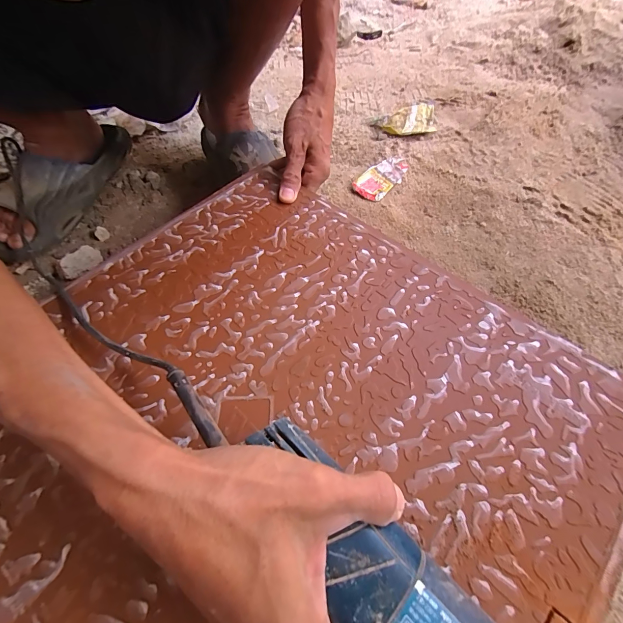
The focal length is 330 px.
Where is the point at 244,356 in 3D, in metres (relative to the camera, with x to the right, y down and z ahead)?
(-0.062, 0.041, 0.298)

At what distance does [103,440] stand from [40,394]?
0.163 ft

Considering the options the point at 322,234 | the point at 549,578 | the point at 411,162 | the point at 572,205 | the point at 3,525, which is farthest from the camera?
the point at 411,162

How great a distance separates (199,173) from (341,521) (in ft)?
2.026

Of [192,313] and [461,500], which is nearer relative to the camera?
[461,500]

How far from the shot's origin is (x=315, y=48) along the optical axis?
0.386 metres

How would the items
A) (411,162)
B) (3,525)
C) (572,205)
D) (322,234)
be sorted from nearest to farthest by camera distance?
(3,525) → (322,234) → (572,205) → (411,162)

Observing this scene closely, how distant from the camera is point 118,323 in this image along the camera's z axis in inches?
12.62

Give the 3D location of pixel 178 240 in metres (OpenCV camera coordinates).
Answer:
(-0.155, -0.083, 0.378)

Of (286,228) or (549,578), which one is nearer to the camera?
(549,578)

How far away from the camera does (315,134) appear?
39.8cm

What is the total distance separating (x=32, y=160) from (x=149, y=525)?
582 mm

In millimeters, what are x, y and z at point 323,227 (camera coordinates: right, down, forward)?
(14, -99, 384)

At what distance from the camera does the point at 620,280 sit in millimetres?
413

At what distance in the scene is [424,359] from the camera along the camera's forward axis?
0.957 feet

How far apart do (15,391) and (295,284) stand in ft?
0.752

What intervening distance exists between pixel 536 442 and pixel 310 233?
0.288 meters

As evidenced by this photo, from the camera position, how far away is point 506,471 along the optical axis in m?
0.242

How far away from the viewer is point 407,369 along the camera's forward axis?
287 mm

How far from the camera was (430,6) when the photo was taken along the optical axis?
123.3 centimetres

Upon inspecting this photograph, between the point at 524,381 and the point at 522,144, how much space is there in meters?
0.480

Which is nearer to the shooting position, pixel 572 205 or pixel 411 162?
pixel 572 205

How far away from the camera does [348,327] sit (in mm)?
311
